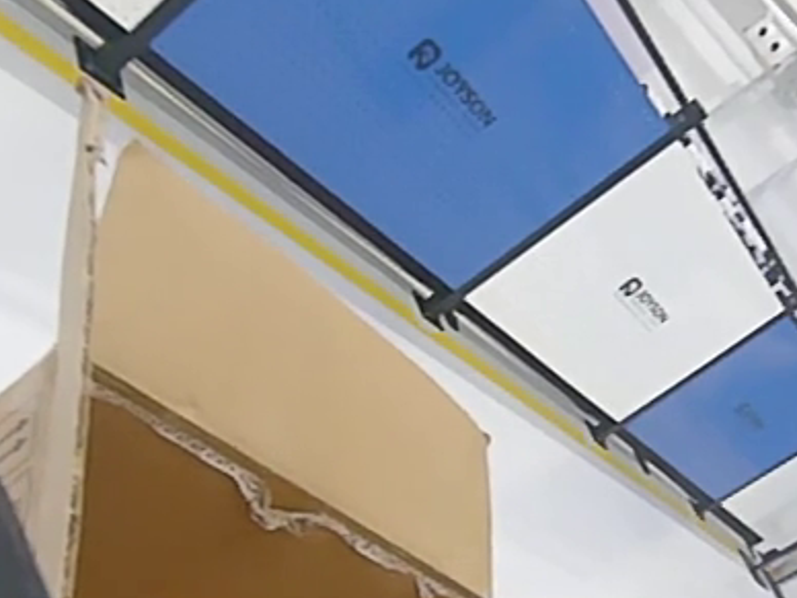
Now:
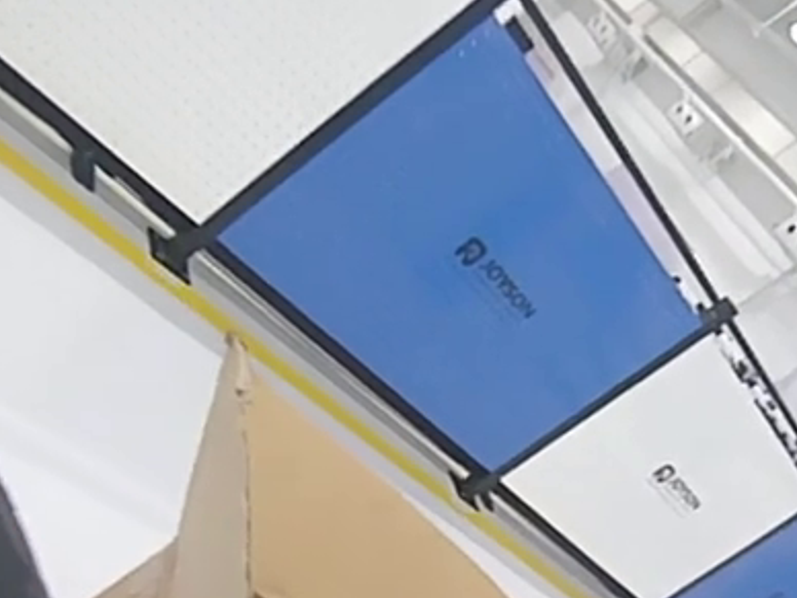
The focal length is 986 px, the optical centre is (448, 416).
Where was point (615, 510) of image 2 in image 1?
[581, 325]
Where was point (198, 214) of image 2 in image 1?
[127, 20]
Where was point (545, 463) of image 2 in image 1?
[509, 279]
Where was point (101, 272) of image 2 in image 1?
[24, 86]
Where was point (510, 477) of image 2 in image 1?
[474, 295]
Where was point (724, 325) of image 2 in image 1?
[692, 132]
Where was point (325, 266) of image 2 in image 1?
[270, 76]
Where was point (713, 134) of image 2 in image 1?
out of view
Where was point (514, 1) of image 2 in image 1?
out of view
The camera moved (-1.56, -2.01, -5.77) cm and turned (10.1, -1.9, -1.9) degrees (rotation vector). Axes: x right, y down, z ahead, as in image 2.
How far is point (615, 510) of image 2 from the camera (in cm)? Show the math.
Same point in image 1: (581, 325)
Lens distortion: small
Corrected for the turn = (581, 325) rotated by (-10.1, 1.9, 1.9) degrees = (615, 504)
Shift in y = 504 - 510 = -6 px, too small to triangulate
Depth: about 381.4 cm
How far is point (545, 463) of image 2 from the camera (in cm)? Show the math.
Same point in image 1: (509, 279)
Lens distortion: small
Corrected for the turn = (509, 279) rotated by (-10.1, 1.9, 1.9) degrees = (543, 456)
Shift in y = 456 - 463 = -7 px, too small to triangulate
Depth: about 353.2 cm
